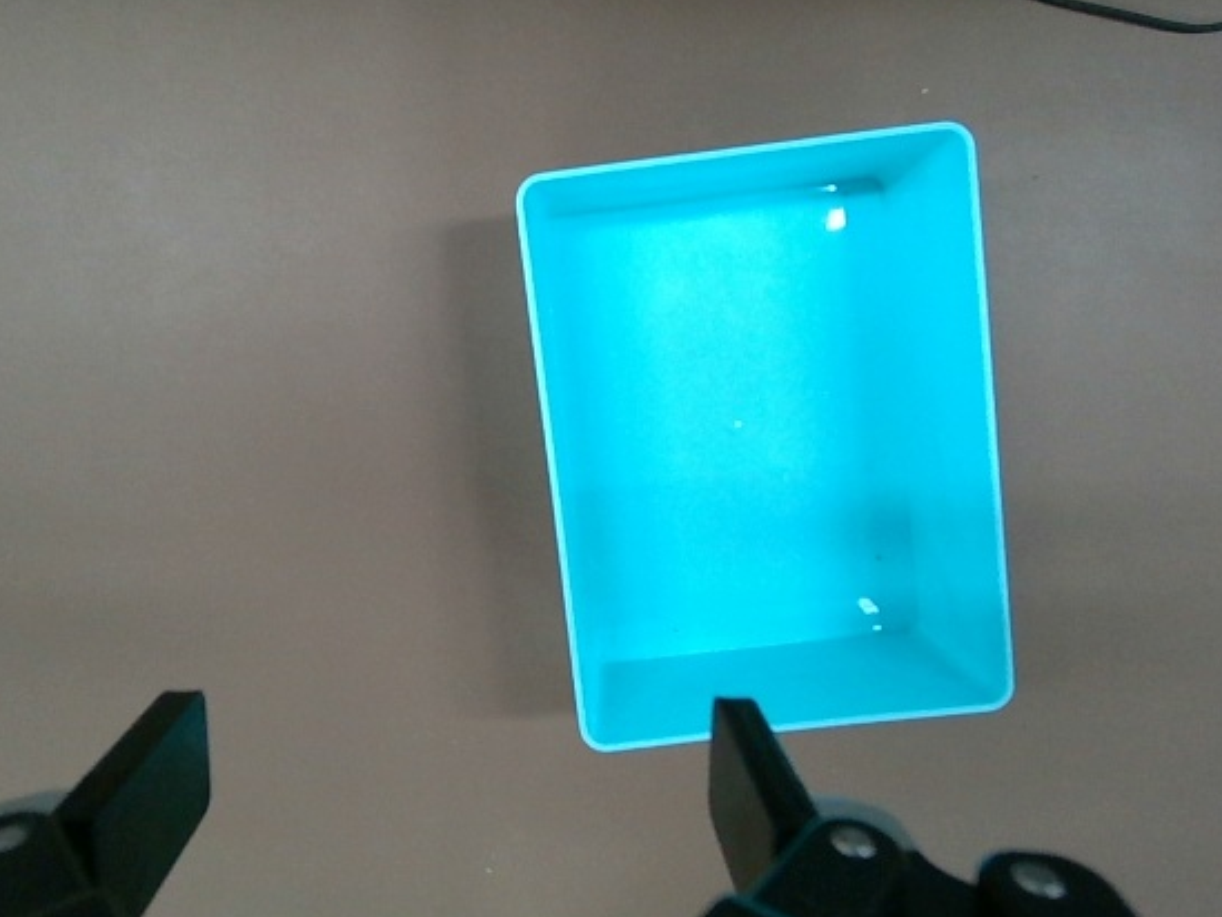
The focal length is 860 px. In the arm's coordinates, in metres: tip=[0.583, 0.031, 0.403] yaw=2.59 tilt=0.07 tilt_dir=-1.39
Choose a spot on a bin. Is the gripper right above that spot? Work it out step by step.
Bin: pixel (555, 446)
Where the gripper would land: (532, 456)
Offset right in the image ≈ 0.016 m
Offset up in the image ≈ 0.016 m
Image right, in the arm's axes = (cos(yaw), sin(yaw)) = (cos(2.59), sin(2.59)) = (-0.852, 0.524)
Image up, in the arm's axes = (-sin(yaw), cos(yaw)) = (-0.524, -0.852)
Move = offset right × image right + offset up × image up = 0.016 × (-0.852, 0.524) + 0.016 × (-0.524, -0.852) = (-0.022, -0.005) m
Target = tip + move = (0.583, 0.031) + (-0.022, -0.005) = (0.561, 0.026) m
Distance to move = √((-0.022)² + (-0.005)²) = 0.023 m
Lined up (within 0.02 m)? 0.023 ≥ 0.02, so no
